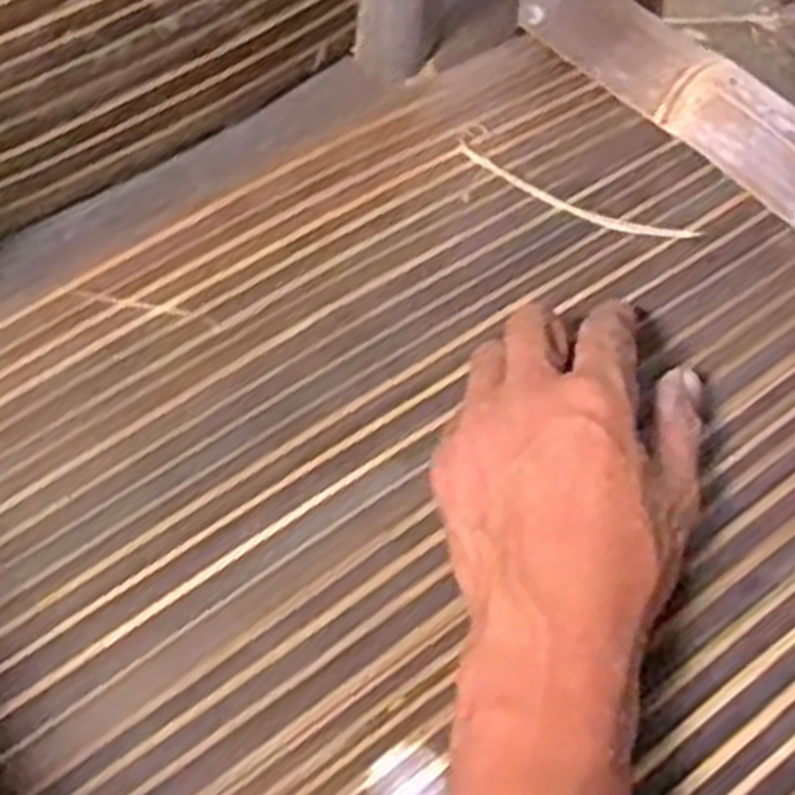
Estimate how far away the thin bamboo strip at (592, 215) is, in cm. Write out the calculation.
Endpoints: (457, 149), (701, 237)
Actual span ≈ 12.2 cm
Span in pixels = √((701 − 457)² + (237 − 149)²) = 259 px
Focal length ≈ 1220 px
Distance = focal length × actual span / span in pixels = 1220 × 12.2 / 259 = 57.5 cm
